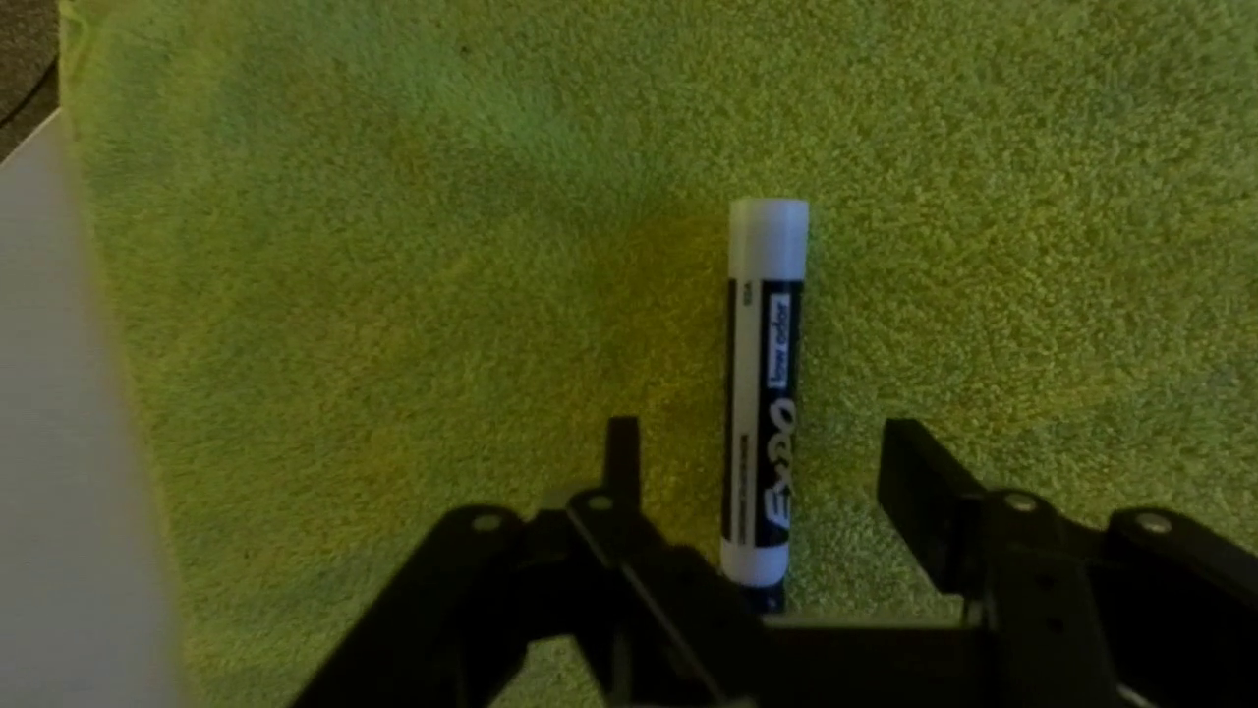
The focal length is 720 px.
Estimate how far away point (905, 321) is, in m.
0.18
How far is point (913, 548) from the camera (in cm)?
14.9
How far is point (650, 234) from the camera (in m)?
0.19
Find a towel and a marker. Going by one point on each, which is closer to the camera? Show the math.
Towel: pixel (413, 188), depth ~ 19.8 cm
Marker: pixel (767, 219), depth ~ 16.6 cm
Depths: 16.6 < 19.8
Answer: marker
